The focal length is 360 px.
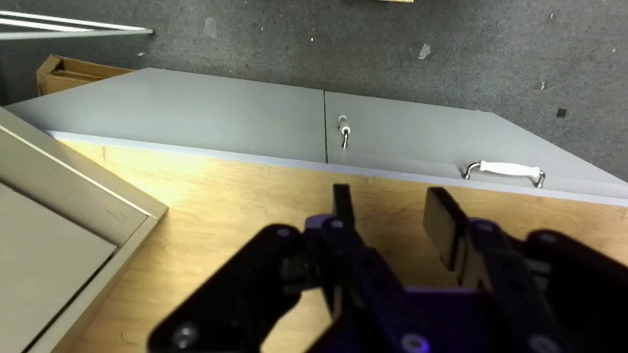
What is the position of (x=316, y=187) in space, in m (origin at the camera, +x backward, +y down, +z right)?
(-0.466, 0.012, 0.001)

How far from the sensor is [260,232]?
0.121 metres

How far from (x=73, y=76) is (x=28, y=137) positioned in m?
0.798

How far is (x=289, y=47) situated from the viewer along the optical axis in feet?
3.828

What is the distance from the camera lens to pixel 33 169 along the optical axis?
1.335 feet

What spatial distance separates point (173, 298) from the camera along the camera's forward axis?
1.764 ft

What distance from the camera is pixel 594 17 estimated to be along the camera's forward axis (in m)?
1.131

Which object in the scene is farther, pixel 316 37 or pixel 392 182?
pixel 316 37

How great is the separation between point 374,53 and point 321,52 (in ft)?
0.561

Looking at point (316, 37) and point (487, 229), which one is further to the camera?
point (316, 37)

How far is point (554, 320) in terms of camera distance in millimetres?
76

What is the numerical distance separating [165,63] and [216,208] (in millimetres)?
897

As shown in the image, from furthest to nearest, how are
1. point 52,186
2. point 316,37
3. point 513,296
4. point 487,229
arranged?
point 316,37
point 52,186
point 487,229
point 513,296

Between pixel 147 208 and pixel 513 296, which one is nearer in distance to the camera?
pixel 513 296

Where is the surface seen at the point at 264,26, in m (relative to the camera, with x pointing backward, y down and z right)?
(-1.143, -0.483, -0.163)

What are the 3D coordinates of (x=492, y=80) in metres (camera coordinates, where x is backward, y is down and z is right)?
(-1.203, -0.326, 0.590)

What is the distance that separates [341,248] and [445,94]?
1.232m

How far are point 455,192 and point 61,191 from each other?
0.476 m

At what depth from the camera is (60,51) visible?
116.7 centimetres

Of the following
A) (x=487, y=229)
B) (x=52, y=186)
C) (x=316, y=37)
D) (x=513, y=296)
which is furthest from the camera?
(x=316, y=37)

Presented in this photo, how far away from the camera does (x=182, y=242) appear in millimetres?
496

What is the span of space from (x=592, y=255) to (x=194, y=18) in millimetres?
1246

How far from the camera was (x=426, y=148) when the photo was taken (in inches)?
26.58
